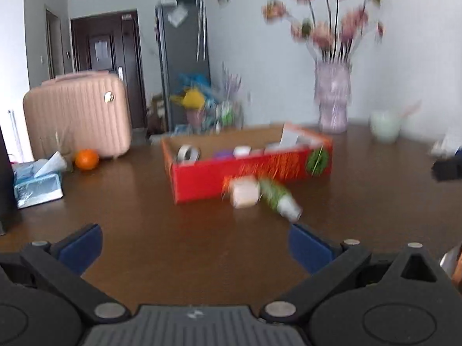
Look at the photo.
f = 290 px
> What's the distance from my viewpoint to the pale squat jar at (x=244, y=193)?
47.0 cm.
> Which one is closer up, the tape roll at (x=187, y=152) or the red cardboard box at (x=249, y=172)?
Going with the red cardboard box.
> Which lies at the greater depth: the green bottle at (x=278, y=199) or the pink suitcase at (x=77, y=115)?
The pink suitcase is the farther one.
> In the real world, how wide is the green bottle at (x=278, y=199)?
roughly 4.0 cm
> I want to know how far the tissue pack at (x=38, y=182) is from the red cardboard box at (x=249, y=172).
About 41.4 cm.
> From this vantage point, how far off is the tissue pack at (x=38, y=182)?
I'd estimate 52.8 cm.
